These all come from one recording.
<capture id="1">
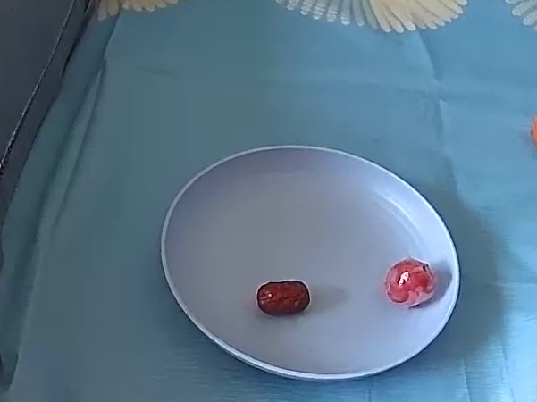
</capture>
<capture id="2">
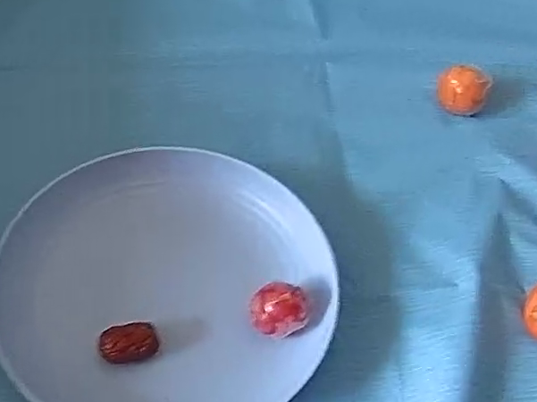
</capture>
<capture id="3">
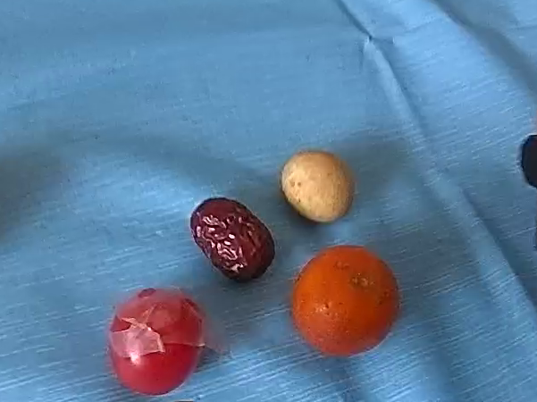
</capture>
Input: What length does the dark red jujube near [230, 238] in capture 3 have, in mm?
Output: 32 millimeters
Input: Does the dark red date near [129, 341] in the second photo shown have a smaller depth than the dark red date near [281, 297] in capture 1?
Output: yes
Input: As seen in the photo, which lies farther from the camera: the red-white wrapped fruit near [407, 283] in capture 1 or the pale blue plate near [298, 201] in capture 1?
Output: the pale blue plate
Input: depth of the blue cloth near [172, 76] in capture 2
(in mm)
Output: 485 millimeters
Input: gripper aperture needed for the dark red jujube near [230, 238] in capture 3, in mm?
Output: 22 millimeters
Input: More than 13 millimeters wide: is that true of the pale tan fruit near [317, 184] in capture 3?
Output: yes
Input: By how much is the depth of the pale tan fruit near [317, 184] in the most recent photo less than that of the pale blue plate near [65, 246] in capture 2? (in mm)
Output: 162 millimeters
